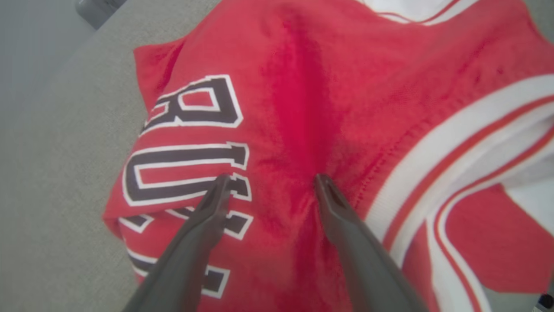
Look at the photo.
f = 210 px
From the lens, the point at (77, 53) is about 17.5 cm away.
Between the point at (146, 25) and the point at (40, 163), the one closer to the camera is the point at (40, 163).
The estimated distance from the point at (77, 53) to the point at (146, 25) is 6.5 cm.
